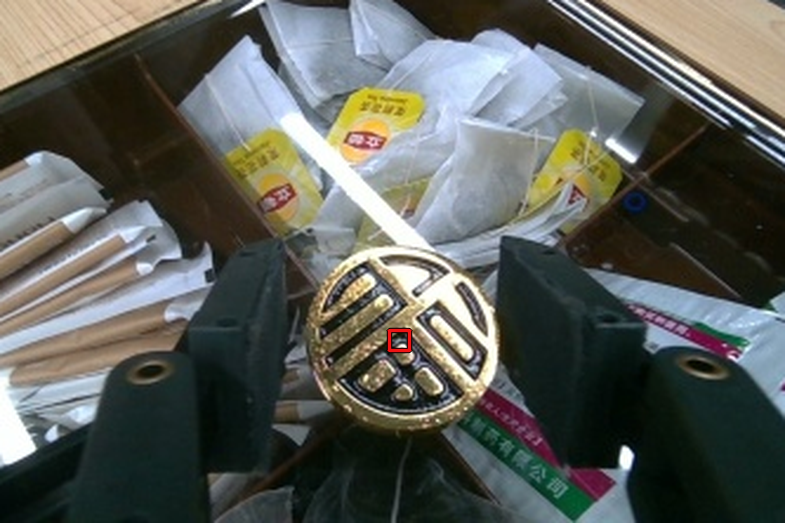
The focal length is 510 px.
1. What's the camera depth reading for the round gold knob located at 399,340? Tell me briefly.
Depth: 87 millimetres.
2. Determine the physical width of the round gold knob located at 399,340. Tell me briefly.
Maybe 29 millimetres.
